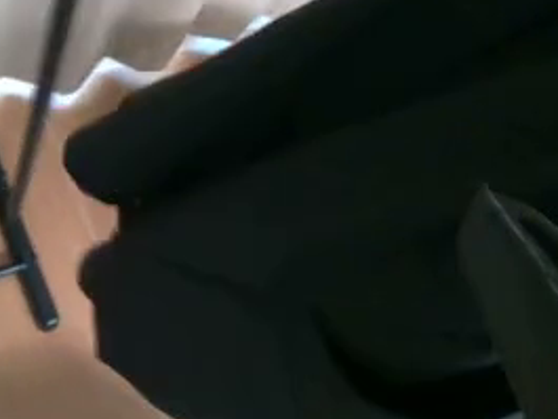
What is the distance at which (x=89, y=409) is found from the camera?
45.22 inches

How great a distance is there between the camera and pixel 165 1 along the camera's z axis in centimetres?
119.6

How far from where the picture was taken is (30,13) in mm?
1075

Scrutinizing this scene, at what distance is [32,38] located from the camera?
1149 millimetres

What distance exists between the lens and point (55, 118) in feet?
4.314

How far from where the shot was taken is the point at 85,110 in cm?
135.2

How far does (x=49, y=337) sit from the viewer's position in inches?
45.72

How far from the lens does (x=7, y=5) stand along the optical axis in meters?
1.038

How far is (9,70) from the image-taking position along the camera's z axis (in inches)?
48.74

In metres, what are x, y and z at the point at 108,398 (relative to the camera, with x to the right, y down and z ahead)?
(-0.299, 0.336, 1.170)
